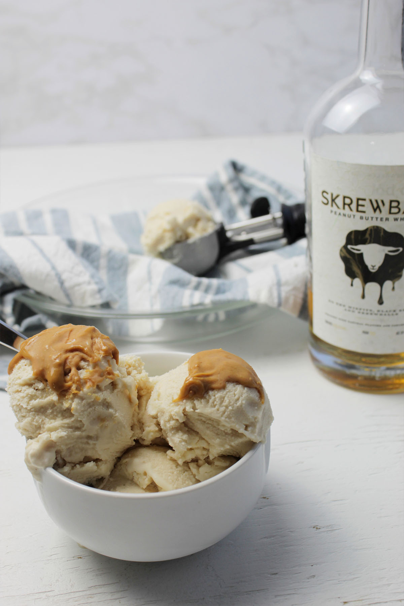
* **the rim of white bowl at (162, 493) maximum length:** 0.107 meters
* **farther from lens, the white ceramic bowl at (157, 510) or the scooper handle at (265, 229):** The scooper handle
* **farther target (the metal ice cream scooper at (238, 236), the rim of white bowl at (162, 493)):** The metal ice cream scooper
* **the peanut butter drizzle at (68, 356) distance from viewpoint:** 0.453 meters
